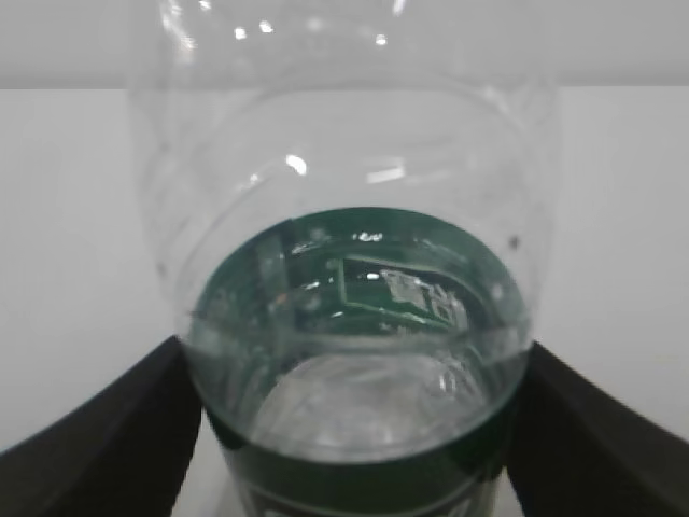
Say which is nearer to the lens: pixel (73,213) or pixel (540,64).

Pixel (73,213).

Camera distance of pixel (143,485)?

90 millimetres.

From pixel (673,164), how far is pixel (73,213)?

297 millimetres.

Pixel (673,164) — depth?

260 millimetres.

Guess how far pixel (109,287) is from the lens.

221 millimetres.

